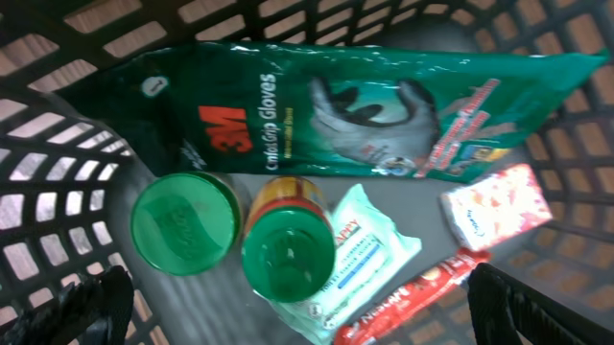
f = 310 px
> Measured horizontally, which is nearer the left border of the photo: the green pack at column 256, row 108 or the packet at column 376, row 249?
the green pack
> Of the two ends of the x-interval covering the packet at column 376, row 249 and the green pack at column 256, row 108, which, right or left, is set by the packet at column 376, row 249?
right
> Sorting the packet at column 376, row 249 and the green pack at column 256, row 108 by pixel row counted from the top, largest first, which ends up first in the list: the packet at column 376, row 249 or the green pack at column 256, row 108?
the packet
> If the photo is trimmed a little at a time from the bottom, which of the green-lidded jar at column 289, row 243 or the green pack at column 256, row 108 gets cut off first?
the green-lidded jar
> Would the green-lidded jar at column 289, row 243 lead if the packet at column 376, row 249 and the green-lidded jar at column 289, row 243 got reeled in toward the camera together?
yes
